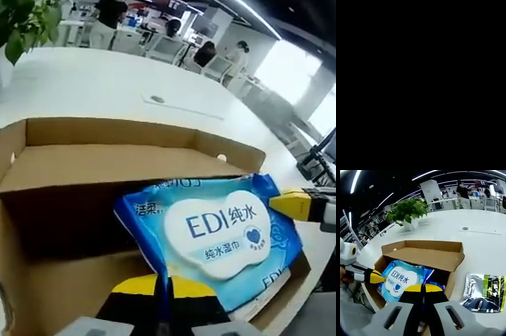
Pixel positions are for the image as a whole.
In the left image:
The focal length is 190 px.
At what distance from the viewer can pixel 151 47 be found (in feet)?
6.94

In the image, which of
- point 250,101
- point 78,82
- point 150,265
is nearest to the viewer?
point 150,265

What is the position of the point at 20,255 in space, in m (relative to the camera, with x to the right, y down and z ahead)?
(-0.129, 0.072, 0.112)

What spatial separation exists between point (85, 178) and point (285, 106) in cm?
465.7

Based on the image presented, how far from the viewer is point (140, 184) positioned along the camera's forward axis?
152 millimetres

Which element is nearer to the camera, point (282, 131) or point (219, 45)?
point (282, 131)

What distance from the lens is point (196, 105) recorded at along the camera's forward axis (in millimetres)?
604

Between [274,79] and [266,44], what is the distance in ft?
3.90

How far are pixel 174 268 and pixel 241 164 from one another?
205 mm

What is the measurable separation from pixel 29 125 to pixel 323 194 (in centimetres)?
37.5

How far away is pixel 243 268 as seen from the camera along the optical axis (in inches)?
4.88

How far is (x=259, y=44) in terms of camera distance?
400.1cm

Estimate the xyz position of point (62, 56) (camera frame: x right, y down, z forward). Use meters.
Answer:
(-0.409, -0.459, 0.562)

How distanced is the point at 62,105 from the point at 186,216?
34.9 centimetres

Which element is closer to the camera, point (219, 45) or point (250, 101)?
point (250, 101)

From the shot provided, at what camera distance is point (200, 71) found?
8.668 feet

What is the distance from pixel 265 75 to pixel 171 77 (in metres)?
4.77

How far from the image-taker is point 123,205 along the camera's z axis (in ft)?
0.41

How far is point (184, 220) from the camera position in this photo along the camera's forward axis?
0.13 meters

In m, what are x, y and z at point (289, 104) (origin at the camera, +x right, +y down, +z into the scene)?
(2.799, -1.562, 3.527)

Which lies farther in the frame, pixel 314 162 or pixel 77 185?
pixel 314 162

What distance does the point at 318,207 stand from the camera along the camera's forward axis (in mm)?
141

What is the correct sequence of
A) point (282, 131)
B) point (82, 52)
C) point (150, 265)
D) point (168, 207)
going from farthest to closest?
point (282, 131) > point (82, 52) > point (168, 207) > point (150, 265)
